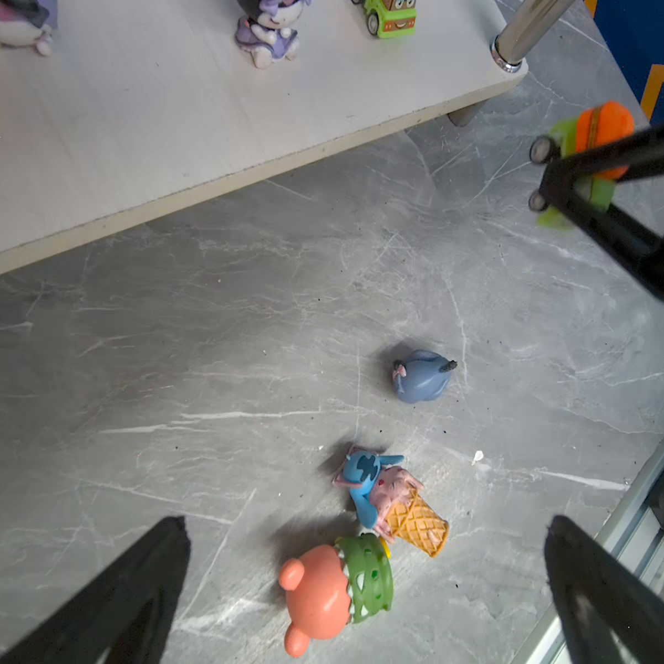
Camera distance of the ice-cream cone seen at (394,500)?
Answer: Maybe 8.8 in.
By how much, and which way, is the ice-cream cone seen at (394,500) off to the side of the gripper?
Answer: 0.7 in right or so.
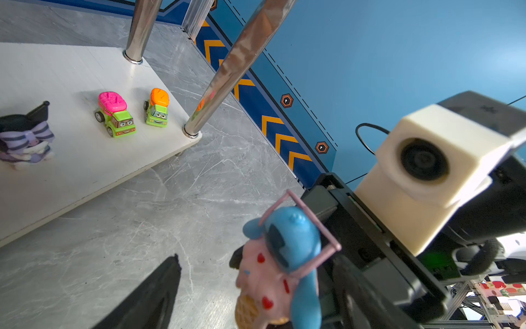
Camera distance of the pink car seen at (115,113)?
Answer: Maybe 9.2 in.
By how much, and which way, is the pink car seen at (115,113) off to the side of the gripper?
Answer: 6.9 in left or so.
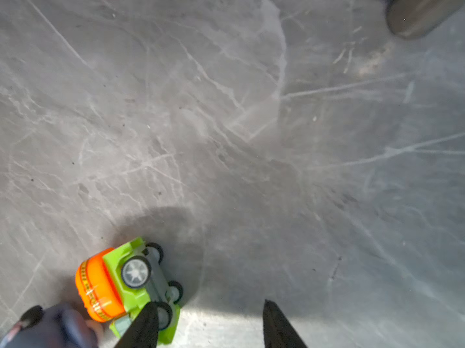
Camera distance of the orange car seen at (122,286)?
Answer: Maybe 3.9 in.
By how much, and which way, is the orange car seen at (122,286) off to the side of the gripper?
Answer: 1.5 in left or so.
